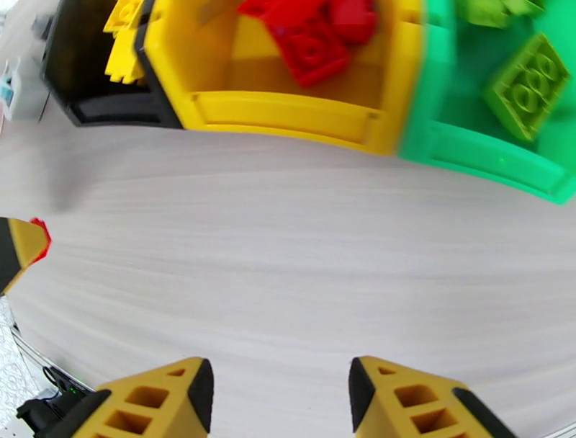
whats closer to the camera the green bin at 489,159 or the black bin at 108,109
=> the green bin
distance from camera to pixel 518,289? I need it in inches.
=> roughly 6.5 inches
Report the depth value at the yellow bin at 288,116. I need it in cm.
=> roughly 14.2 centimeters
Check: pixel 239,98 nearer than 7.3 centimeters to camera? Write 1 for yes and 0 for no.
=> 0
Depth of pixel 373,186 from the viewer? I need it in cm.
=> roughly 17.9 centimeters
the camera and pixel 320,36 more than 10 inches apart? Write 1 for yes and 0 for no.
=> 0
